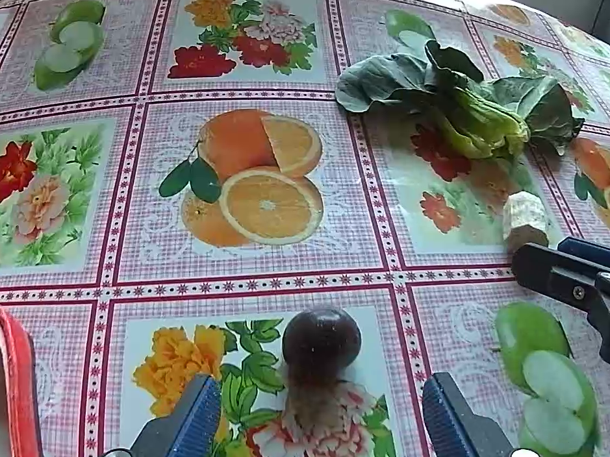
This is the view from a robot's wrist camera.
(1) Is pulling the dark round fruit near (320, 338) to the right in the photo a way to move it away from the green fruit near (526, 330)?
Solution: no
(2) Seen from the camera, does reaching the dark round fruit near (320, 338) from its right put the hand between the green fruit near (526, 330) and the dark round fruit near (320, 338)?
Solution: yes
